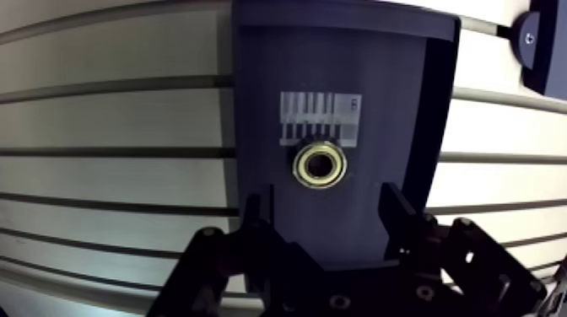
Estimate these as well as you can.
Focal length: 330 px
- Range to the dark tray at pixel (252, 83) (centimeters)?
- approximately 19.0 centimeters
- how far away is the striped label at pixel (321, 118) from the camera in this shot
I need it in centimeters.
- approximately 20.0 centimeters
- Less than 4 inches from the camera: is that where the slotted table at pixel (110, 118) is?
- no
